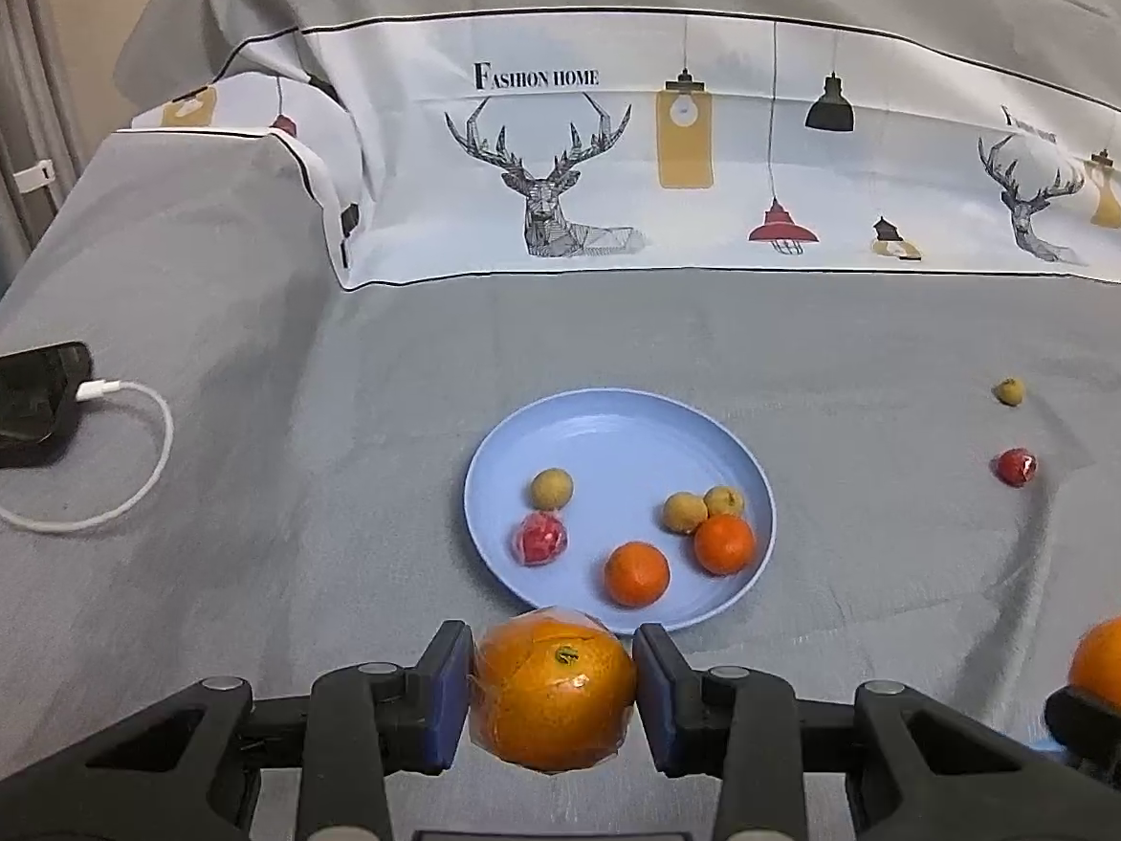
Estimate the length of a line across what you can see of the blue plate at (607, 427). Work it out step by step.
Actual size ≈ 20.5 cm
Edge pixels: (470, 462), (771, 555)
Size in the image = √((771 - 470)² + (555 - 462)²) = 315 px
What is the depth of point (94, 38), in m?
0.725
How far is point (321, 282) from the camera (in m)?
0.569
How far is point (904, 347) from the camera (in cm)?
61.6
